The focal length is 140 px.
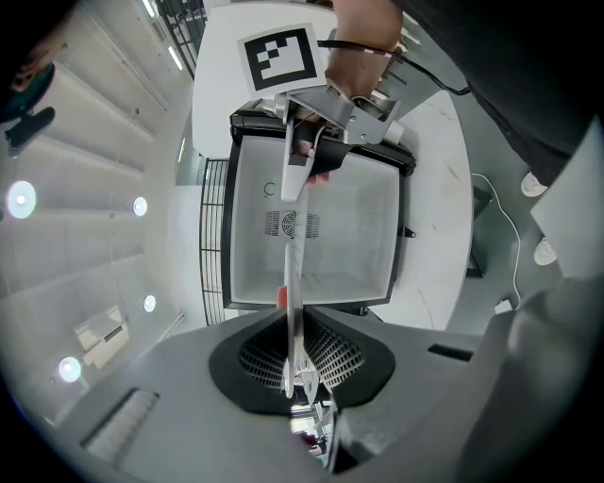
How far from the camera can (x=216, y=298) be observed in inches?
160.02

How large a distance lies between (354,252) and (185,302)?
5.600 meters

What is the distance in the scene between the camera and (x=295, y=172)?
0.489 ft

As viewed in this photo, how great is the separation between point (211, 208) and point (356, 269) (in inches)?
180.89

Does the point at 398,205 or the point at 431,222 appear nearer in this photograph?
the point at 431,222

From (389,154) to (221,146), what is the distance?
4.364 metres

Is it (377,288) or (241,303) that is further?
(377,288)

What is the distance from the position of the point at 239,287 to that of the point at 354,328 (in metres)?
0.309

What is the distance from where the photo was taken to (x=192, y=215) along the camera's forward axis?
12.160 ft

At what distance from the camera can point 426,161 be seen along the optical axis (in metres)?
0.288

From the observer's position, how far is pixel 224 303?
0.952 feet

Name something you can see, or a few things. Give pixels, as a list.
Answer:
- plate (291,274)
- meat (281,297)

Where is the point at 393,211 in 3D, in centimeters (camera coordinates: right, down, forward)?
(26.5, -8.3, 36.9)

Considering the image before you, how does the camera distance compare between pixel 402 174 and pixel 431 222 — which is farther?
pixel 402 174

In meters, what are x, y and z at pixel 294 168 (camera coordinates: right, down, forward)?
(-0.007, -0.078, 0.145)

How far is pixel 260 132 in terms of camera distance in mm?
262

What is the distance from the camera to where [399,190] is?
0.355 metres

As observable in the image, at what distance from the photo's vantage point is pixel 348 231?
1.773 ft
